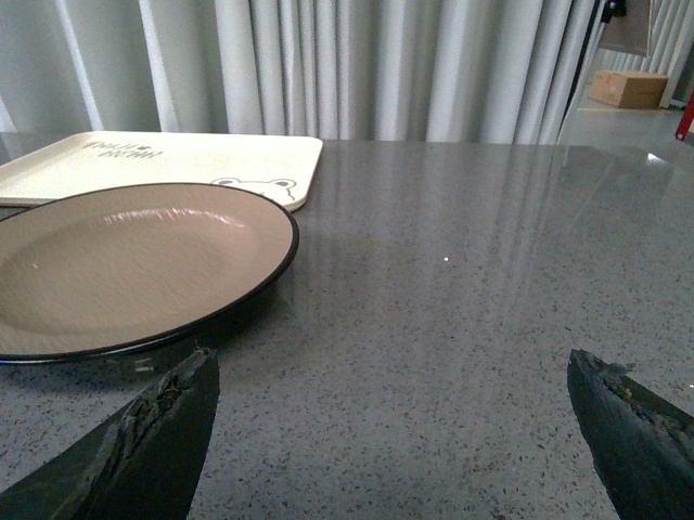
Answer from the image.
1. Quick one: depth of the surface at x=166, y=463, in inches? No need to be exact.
I'd estimate 3 in.
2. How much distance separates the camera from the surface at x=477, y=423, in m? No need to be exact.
It's 0.22 m away.
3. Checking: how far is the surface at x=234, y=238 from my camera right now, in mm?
Looks like 338 mm.
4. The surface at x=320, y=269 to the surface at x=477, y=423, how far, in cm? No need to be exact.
18 cm or so.
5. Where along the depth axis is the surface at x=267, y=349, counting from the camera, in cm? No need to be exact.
Estimated at 27 cm.
